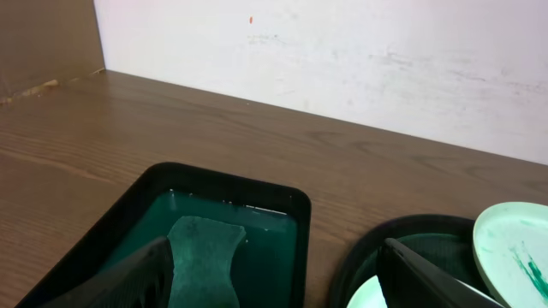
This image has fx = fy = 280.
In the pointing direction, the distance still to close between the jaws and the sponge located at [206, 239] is 0.12 metres.
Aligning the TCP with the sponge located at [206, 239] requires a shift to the left.
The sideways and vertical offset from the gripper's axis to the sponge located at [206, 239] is 0.06 metres left and 0.11 metres down.
